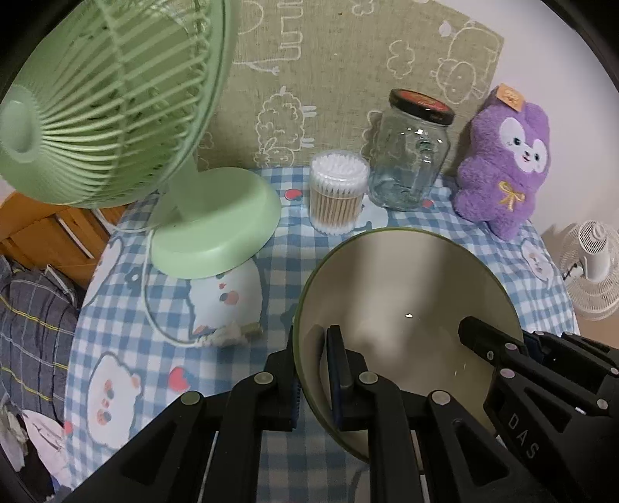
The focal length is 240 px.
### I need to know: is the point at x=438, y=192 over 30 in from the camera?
Nope

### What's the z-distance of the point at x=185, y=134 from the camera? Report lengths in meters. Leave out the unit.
0.094

